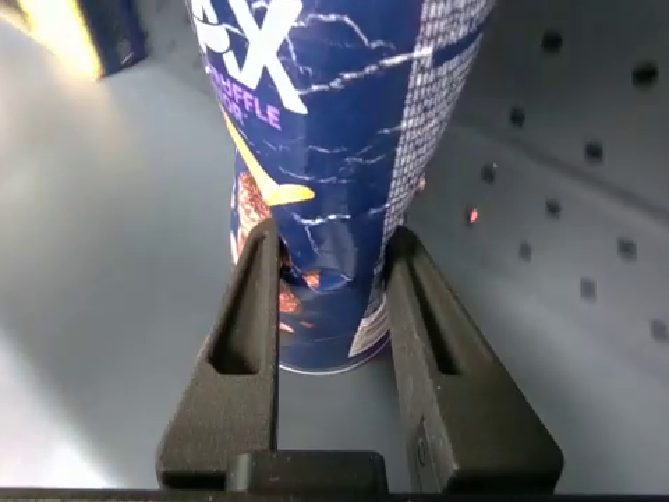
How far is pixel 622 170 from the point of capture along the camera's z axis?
0.458 ft

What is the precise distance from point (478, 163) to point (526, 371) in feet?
0.260

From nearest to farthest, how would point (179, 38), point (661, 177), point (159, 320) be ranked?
1. point (661, 177)
2. point (159, 320)
3. point (179, 38)

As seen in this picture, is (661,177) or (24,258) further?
(24,258)

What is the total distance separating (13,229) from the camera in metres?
0.208

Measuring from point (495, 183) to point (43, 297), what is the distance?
191 mm

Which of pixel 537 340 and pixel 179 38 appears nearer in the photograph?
pixel 537 340

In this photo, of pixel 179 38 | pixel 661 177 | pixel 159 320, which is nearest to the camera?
pixel 661 177

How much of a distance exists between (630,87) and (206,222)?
16.7 centimetres

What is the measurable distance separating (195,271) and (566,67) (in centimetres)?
15.4

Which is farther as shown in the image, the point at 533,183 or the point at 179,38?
the point at 179,38

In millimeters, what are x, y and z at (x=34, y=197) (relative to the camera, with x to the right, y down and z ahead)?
(-152, -27, 219)

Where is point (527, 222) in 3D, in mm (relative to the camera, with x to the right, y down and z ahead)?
(70, -10, 172)

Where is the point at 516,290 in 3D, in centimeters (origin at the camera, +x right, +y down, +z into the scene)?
(7.4, 1.6, 19.2)

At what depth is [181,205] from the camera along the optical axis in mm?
218

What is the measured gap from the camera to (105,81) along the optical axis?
275 millimetres

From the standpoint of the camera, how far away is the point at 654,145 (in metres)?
0.130

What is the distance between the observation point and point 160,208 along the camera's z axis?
8.53 inches

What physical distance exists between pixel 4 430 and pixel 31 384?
18 mm

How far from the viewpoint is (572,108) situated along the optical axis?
138mm

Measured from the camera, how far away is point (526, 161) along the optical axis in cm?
15.7

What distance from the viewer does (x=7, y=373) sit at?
169mm

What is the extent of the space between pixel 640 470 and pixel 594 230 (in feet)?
0.263
